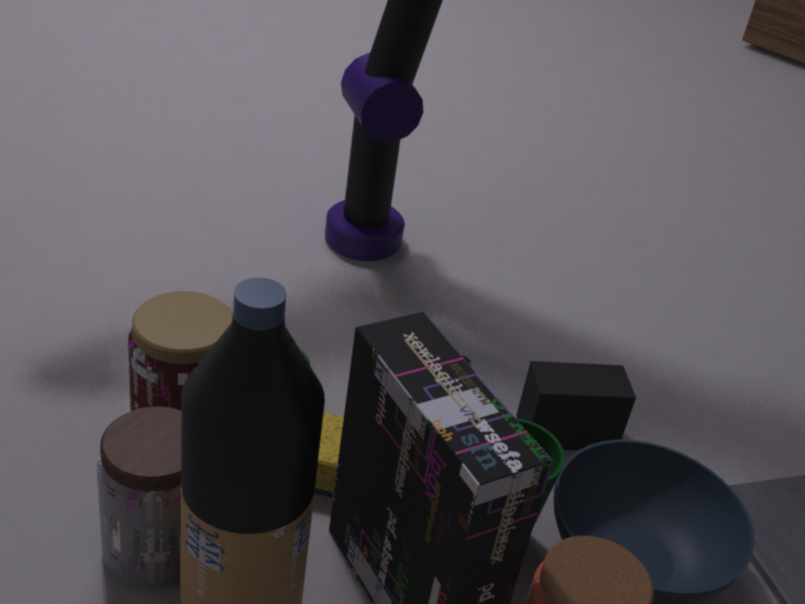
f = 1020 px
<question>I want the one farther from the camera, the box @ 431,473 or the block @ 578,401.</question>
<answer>The block.</answer>
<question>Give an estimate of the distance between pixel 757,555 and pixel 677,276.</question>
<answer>45.0 cm.</answer>
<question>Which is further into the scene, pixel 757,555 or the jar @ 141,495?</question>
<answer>Pixel 757,555.</answer>
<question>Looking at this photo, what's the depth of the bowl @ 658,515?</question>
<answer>90.1 cm.</answer>
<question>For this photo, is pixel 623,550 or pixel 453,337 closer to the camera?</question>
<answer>Pixel 623,550.</answer>
